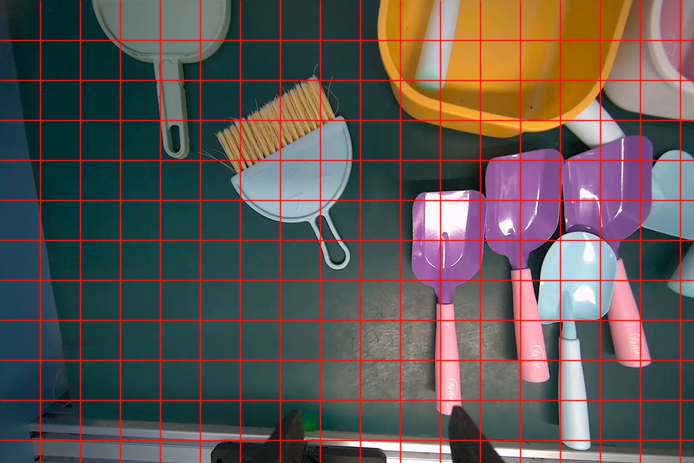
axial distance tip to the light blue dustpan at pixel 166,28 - 9.2 in
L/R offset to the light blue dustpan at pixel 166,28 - left by 7.3 in
